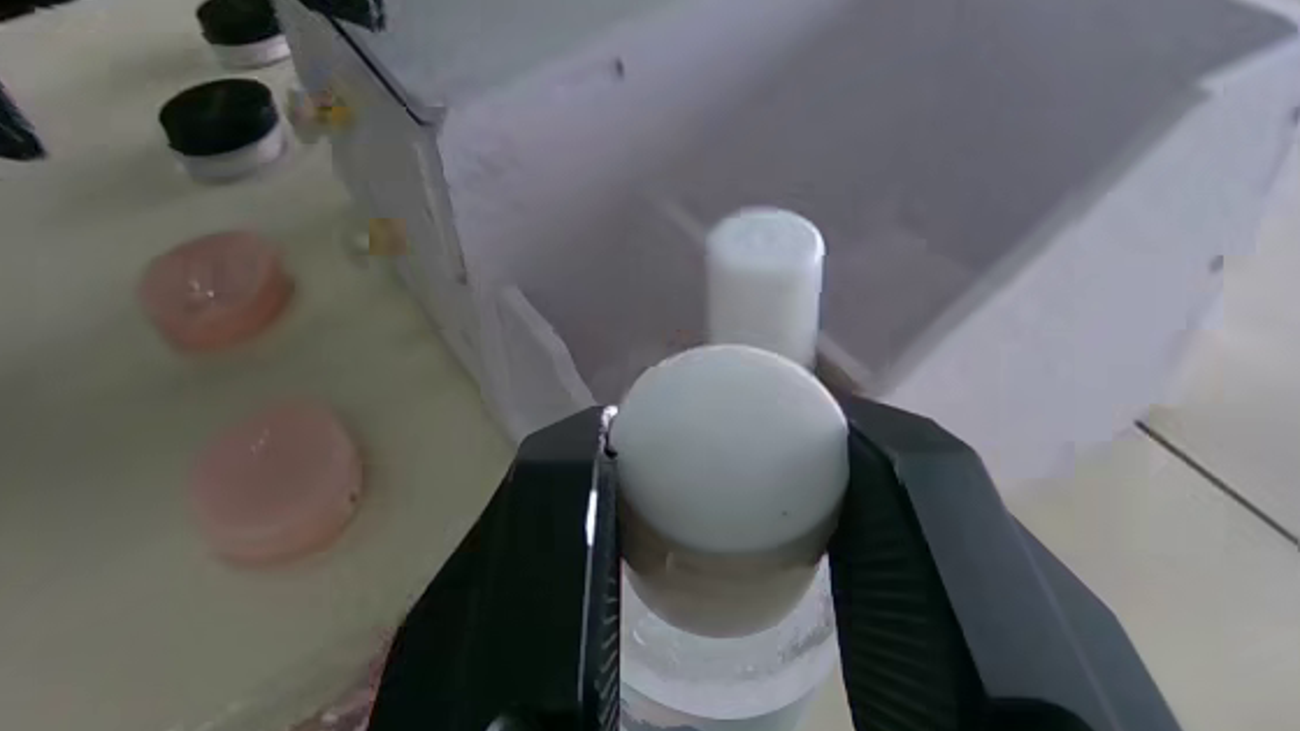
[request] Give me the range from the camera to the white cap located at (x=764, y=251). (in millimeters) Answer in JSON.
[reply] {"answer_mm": 182}
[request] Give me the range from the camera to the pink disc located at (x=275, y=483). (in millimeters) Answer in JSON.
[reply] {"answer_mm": 285}
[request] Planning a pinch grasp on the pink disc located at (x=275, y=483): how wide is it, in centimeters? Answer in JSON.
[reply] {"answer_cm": 5.1}
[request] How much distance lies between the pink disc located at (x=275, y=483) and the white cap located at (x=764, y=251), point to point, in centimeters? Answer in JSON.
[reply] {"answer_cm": 18.3}
